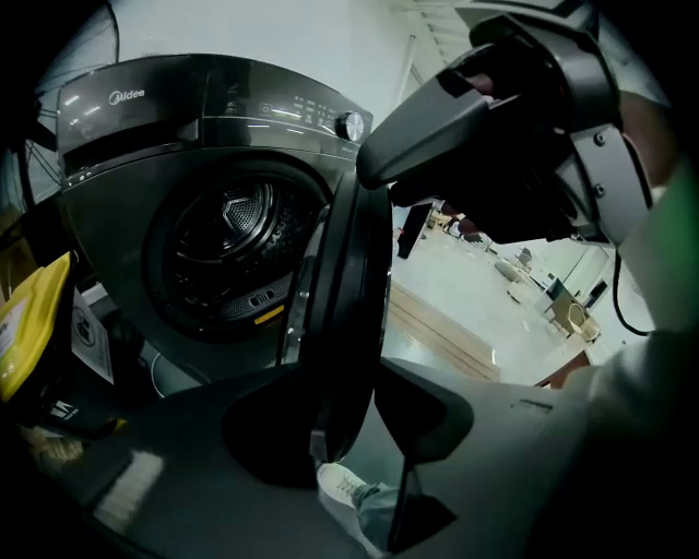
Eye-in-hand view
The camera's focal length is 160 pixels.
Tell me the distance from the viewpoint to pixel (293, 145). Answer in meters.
approx. 0.224 meters
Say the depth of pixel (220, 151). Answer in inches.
approx. 6.0 inches
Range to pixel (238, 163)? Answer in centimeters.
approx. 18.2 centimeters
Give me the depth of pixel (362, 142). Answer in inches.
approx. 13.1 inches
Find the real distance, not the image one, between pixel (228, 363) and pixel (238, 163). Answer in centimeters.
approx. 51.5 centimeters
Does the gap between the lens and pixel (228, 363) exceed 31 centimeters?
yes
